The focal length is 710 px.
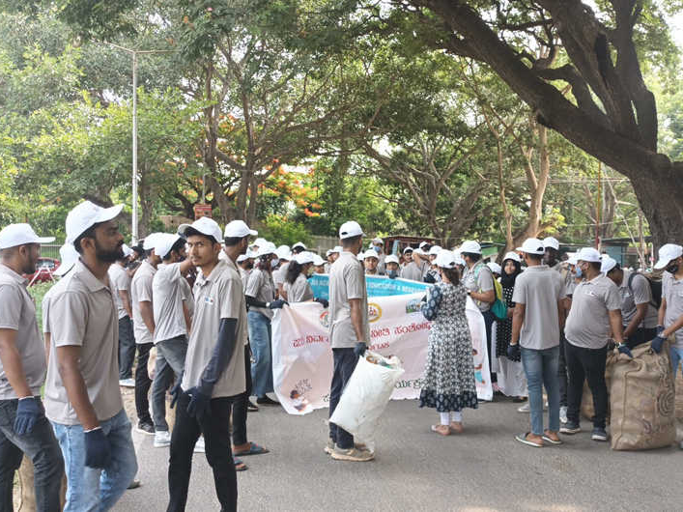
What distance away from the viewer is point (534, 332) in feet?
22.4

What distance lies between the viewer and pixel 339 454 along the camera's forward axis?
6.33 meters

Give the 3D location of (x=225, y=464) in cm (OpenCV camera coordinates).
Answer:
(-73, 131, 453)

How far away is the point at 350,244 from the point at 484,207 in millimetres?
30214

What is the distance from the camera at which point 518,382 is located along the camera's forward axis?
29.3ft

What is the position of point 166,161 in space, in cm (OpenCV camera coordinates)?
(-579, -312, 2390)

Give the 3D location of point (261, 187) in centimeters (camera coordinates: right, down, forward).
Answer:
(-379, -323, 3393)

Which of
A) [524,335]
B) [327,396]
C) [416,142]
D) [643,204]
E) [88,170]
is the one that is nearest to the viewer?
[524,335]

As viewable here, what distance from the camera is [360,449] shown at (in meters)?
6.38

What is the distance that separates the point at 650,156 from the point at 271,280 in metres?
6.70

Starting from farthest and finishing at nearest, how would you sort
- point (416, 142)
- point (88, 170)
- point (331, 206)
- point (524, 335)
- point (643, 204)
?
point (331, 206)
point (416, 142)
point (88, 170)
point (643, 204)
point (524, 335)

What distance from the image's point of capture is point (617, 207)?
4502 centimetres

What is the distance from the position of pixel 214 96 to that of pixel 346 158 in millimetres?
5635

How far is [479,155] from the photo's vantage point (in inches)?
1126

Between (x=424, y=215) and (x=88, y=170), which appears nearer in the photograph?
(x=88, y=170)

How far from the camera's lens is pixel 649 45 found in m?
16.8

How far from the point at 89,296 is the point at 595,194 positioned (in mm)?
44276

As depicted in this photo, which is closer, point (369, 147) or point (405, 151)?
point (369, 147)

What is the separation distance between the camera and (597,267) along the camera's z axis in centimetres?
705

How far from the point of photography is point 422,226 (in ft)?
120

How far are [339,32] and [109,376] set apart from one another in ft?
40.3

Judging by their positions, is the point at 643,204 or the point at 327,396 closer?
the point at 327,396

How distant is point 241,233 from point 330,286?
4.54 ft
